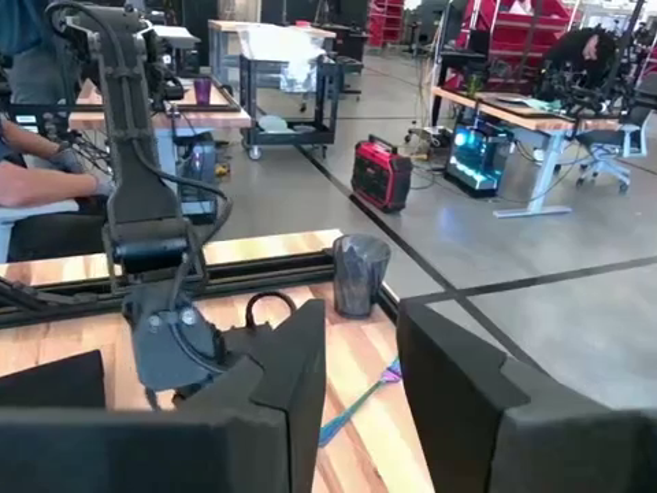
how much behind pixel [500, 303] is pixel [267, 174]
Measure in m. 1.38
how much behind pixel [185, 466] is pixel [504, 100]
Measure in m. 3.43
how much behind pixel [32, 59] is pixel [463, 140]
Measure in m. 1.88
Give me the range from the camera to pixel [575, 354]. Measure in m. 2.01
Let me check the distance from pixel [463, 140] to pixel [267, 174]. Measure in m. 1.67
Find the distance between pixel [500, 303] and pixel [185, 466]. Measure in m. 2.48
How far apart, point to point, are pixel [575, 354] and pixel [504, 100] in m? 2.19
